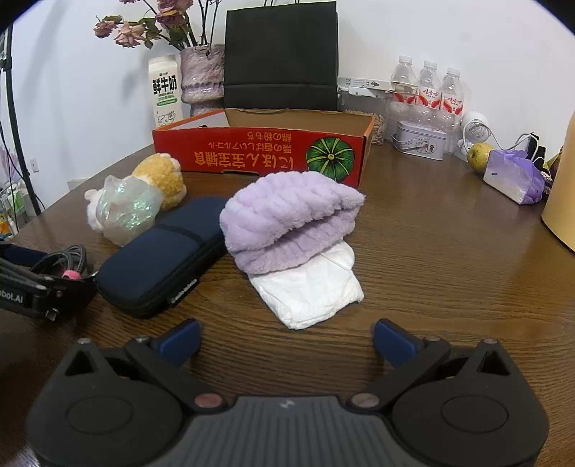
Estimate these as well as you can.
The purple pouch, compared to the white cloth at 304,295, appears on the right side in the image.
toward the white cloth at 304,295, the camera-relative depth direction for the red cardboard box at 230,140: closer
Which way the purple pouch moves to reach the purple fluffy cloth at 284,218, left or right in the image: left.
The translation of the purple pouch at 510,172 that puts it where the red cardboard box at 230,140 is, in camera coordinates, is 0.47 m to the left, 0.00 m up and 0.01 m back.
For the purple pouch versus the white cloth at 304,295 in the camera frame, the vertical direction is up.
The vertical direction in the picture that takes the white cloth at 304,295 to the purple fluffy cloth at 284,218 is up.
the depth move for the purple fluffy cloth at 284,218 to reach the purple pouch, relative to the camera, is farther
